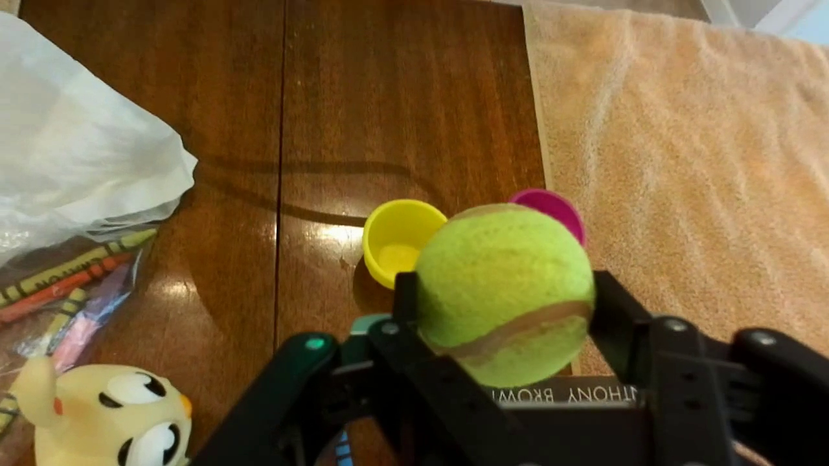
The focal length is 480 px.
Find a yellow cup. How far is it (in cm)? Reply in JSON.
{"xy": [396, 248], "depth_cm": 32.0}
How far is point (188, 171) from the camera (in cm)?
30.0
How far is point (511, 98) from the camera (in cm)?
40.4
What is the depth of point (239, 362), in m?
0.271
